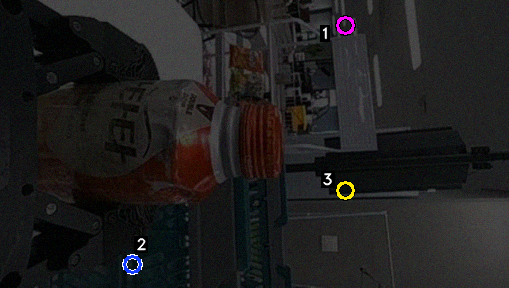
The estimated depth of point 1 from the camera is 7.85 m.
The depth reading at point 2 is 0.27 m.
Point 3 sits 1.52 m from the camera.
